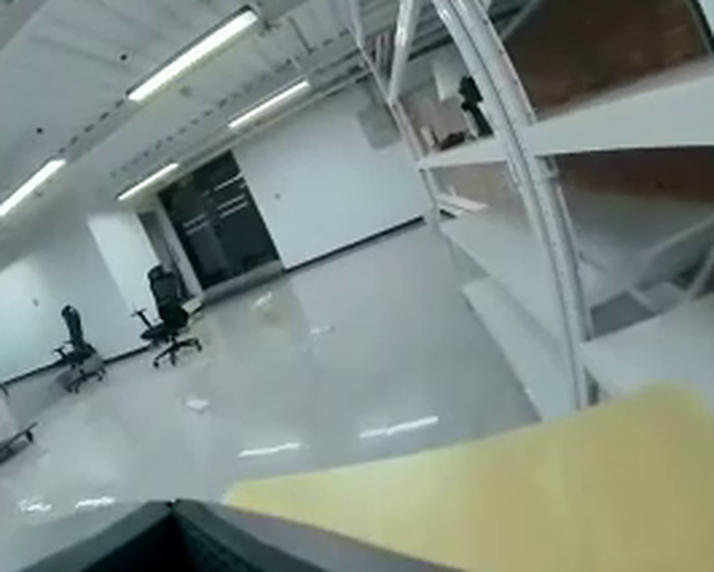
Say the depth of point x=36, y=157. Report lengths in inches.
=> 128.6
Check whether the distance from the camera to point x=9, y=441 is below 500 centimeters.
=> yes
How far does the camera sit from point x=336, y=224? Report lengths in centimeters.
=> 536.8
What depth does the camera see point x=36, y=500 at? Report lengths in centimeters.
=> 191.4
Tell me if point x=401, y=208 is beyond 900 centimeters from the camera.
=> no
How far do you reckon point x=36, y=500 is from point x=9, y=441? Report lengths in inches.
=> 55.8
